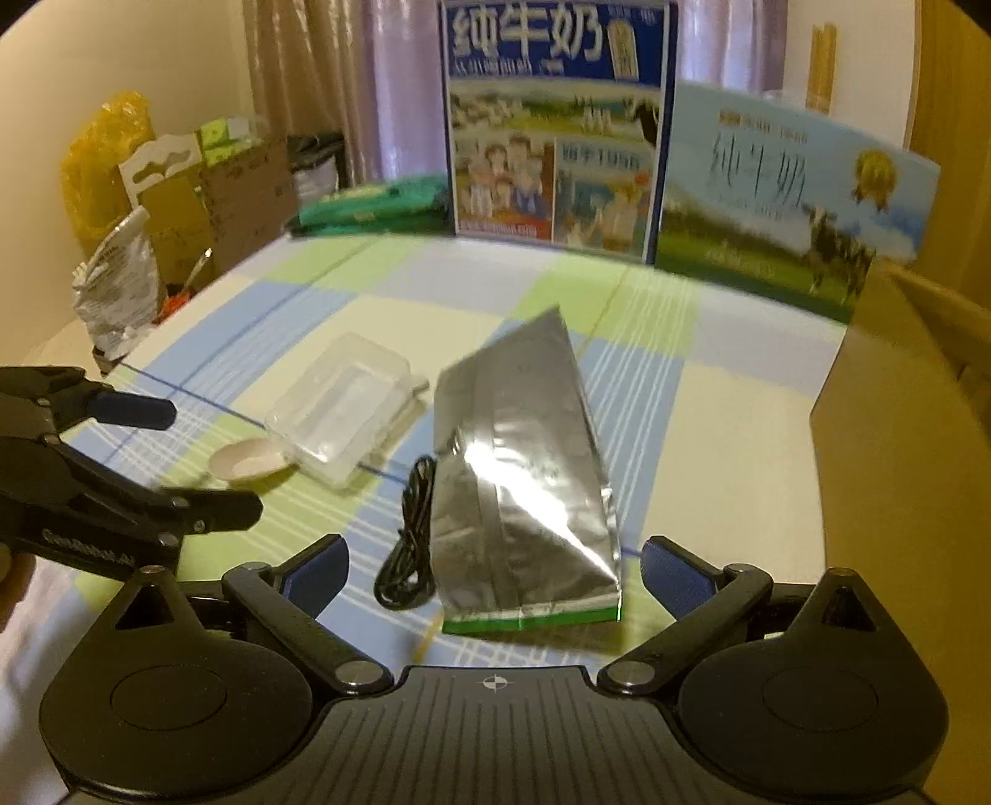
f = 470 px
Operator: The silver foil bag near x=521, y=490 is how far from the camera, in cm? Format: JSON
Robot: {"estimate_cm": 19.5}
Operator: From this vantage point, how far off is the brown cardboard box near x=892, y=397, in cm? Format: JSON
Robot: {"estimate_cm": 16.1}
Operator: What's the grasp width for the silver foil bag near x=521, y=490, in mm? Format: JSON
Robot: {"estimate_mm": 76}
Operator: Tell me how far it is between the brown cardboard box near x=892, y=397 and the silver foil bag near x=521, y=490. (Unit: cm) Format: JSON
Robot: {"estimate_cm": 18.6}
